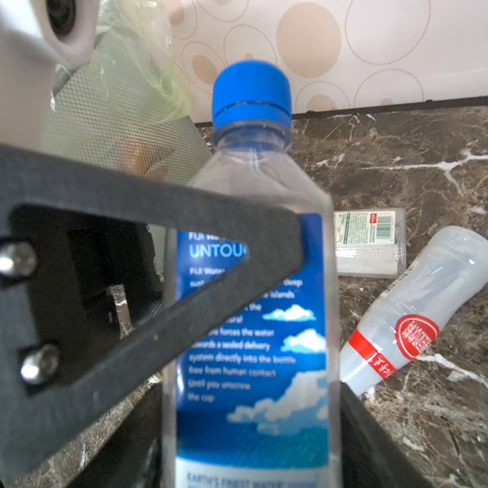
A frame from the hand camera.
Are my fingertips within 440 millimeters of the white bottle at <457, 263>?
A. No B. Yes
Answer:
B.
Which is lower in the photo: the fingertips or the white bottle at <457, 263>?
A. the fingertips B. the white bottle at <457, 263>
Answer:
A.
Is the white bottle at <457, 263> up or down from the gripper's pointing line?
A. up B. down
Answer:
B.
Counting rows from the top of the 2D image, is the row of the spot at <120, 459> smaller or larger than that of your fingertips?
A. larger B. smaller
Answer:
A.
